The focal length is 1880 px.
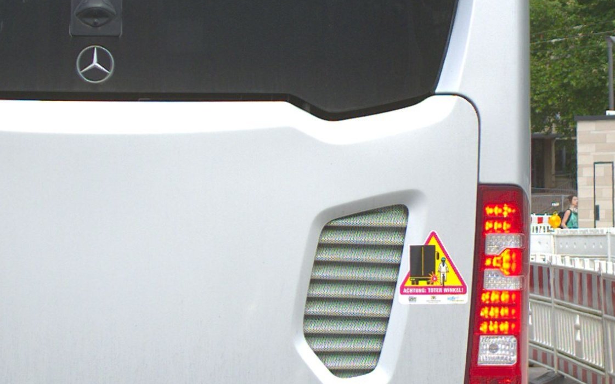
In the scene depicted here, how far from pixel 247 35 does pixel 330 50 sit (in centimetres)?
23

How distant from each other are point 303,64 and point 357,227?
47 centimetres

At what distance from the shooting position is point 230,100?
526cm

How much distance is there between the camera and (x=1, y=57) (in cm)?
516

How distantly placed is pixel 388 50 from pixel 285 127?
0.36 m

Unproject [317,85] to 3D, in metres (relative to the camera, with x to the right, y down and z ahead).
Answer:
(0.03, -0.29, 5.23)

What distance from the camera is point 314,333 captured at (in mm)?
5222

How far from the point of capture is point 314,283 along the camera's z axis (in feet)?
16.9

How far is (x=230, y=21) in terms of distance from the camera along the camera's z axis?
5.19 meters

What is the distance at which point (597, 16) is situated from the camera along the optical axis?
78886 millimetres

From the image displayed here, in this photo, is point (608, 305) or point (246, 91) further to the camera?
point (608, 305)

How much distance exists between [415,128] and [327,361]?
683mm

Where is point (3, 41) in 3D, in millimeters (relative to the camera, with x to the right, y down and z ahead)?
(-844, -416, 5208)

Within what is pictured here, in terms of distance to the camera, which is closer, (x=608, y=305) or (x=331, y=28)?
(x=331, y=28)

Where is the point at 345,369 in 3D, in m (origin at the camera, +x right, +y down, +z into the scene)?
(0.11, 0.49, 5.24)

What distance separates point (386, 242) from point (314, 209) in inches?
11.2

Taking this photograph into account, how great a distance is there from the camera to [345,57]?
17.1 ft

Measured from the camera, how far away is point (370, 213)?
521cm

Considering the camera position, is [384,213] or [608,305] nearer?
[384,213]

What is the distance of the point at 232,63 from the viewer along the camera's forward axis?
5.22m

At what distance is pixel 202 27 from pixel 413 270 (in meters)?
0.88
